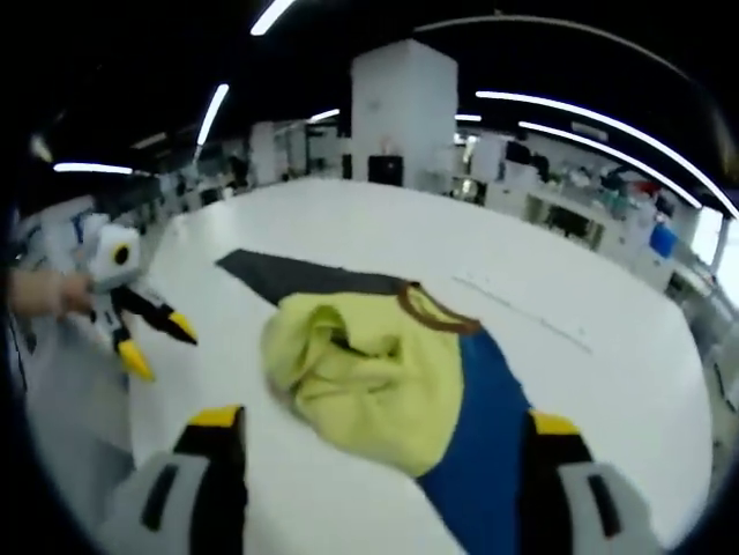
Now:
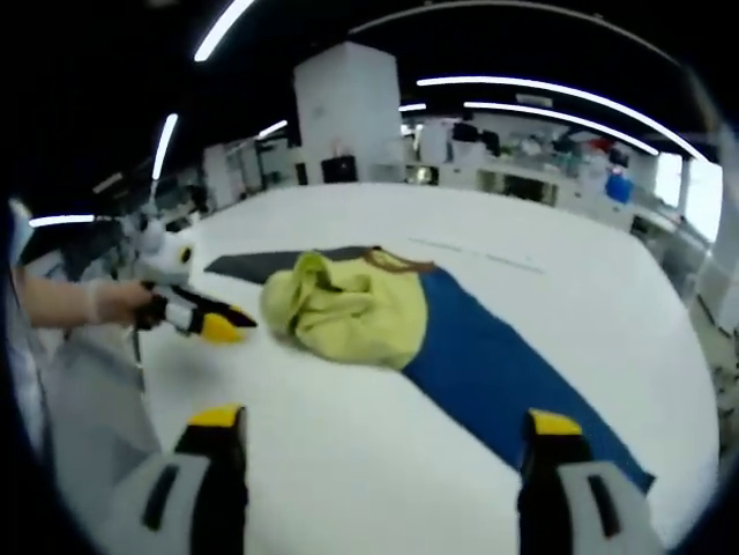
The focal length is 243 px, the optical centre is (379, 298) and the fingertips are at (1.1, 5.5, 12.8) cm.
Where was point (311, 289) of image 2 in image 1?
[322, 349]
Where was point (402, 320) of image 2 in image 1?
[431, 403]
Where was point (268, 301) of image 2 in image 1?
[269, 346]
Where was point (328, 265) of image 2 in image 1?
[347, 320]
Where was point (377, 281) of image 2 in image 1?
[408, 340]
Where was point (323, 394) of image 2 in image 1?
[317, 487]
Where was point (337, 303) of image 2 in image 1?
[352, 374]
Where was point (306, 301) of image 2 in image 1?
[313, 365]
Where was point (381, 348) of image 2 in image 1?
[396, 449]
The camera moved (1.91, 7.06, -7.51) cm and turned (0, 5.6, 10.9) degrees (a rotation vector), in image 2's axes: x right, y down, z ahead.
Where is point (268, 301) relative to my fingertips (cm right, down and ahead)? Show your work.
Same point in image 1: (269, 346)
Lens distortion: too large to triangulate
Depth by eye ≈ 28.4 cm
Right of the camera ≈ -14.1 cm
Down from the camera ≈ 0.3 cm
Offset = (right, down, depth) - fingertips = (-14.1, 0.3, 28.4) - (1.1, 5.5, 12.8) = (-15.2, -5.2, 15.6) cm
Is that point where the fingertips would close? no
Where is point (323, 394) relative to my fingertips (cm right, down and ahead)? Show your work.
Same point in image 1: (317, 487)
Lens distortion: too large to triangulate
Depth by eye ≈ 22.8 cm
Right of the camera ≈ -5.7 cm
Down from the camera ≈ 9.7 cm
Offset = (right, down, depth) - fingertips = (-5.7, 9.7, 22.8) - (1.1, 5.5, 12.8) = (-6.8, 4.2, 10.0) cm
Is that point where the fingertips would close? no
